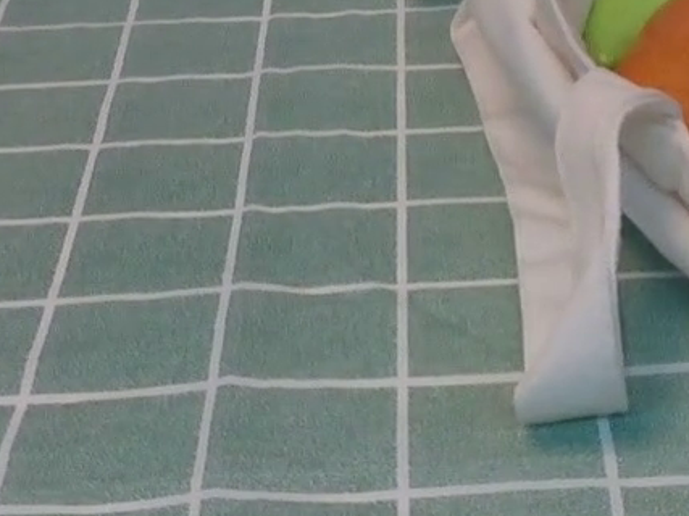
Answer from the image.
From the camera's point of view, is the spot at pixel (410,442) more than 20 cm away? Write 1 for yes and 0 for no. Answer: 1
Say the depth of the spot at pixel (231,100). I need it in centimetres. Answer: approximately 45.7 cm
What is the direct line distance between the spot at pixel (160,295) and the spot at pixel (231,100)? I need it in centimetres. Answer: approximately 9.9 cm
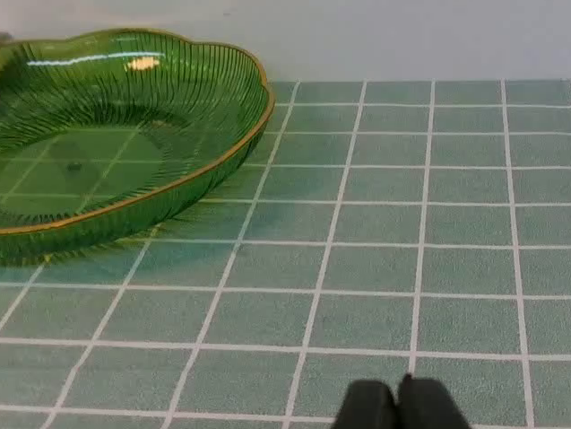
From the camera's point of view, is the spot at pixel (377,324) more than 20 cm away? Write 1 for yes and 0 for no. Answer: 1
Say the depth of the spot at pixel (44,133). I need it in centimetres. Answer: approximately 55.1 cm
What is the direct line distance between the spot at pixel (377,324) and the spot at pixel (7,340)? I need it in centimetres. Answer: approximately 16.8 cm
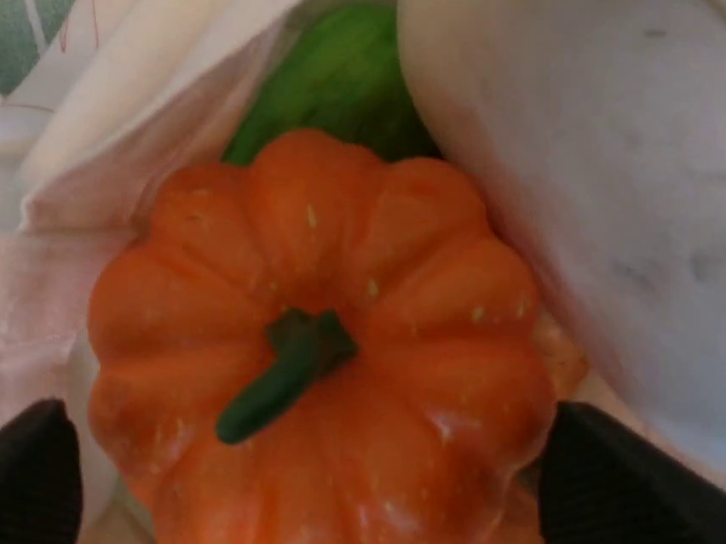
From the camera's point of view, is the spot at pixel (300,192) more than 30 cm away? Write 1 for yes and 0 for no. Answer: 0
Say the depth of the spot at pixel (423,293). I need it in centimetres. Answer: approximately 11.9 cm
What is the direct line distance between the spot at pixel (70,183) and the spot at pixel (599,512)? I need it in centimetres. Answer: approximately 9.9 cm
